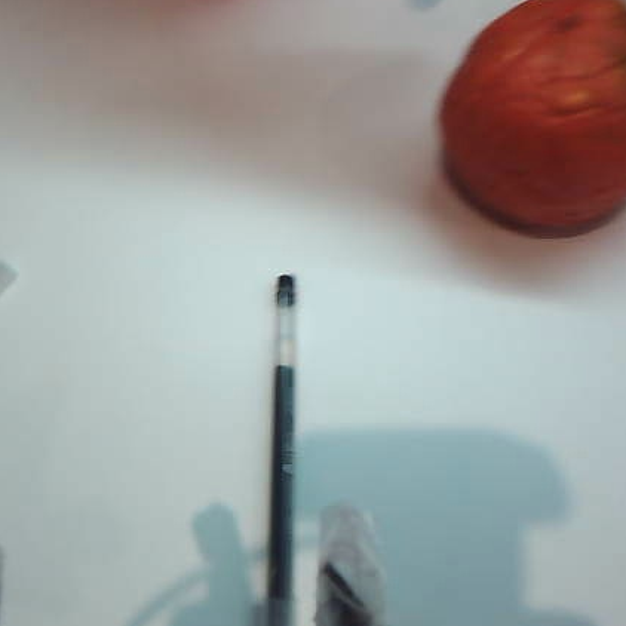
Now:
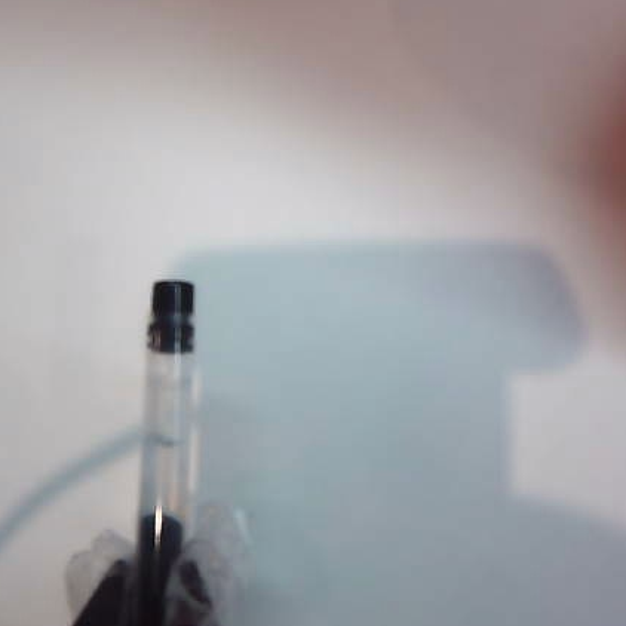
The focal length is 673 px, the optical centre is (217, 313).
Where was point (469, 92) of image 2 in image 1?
[354, 174]
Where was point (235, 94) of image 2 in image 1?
[237, 185]
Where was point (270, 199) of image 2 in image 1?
[258, 233]
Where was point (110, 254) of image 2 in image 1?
[176, 268]
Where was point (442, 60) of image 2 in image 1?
[339, 160]
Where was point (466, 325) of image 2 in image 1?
[361, 283]
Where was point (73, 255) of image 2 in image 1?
[157, 270]
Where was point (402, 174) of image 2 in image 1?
[324, 215]
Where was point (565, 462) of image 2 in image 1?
[415, 343]
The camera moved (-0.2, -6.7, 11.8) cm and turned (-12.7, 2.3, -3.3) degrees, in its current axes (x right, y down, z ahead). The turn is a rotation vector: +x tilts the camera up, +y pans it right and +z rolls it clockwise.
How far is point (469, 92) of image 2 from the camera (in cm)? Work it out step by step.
Match in image 1: (354, 174)
Lens distortion: small
With the camera's turn undone = (354, 174) rotated by (12.7, -2.3, 3.3) degrees = (348, 18)
Disparity in x = 348 − 469 = -121 px
Pixels from centre = 348 − 217 = 131 px
Depth = (focal length × move right − pixels from centre × move ahead) ÷ disparity = (673 × (-0.2) − 131 × 11.8) ÷ (-121) = (-134.6 − 1545.8) ÷ (-121) = -1680.4 ÷ (-121) = 13.9 cm
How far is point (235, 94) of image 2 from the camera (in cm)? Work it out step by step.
Match in image 1: (237, 185)
Lens distortion: small
With the camera's turn undone = (237, 185) rotated by (12.7, -2.3, 3.3) degrees = (223, 22)
Disparity in y = 22 − 94 = -72 px
Pixels from centre = 22 − 313 = -291 px
Depth = (focal length × move down − pixels from centre × move ahead) ÷ disparity = (673 × (-6.7) − (-291) × 11.8) ÷ (-72) = (-4509.1 − (-3433.8)) ÷ (-72) = -1075.3 ÷ (-72) = 14.9 cm
